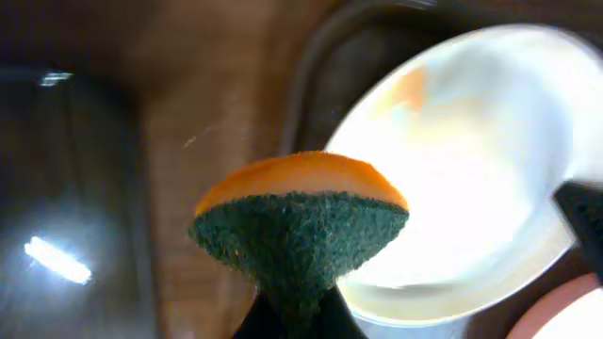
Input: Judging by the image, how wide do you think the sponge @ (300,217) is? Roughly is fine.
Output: 4 cm
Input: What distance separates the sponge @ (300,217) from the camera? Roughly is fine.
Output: 7 cm
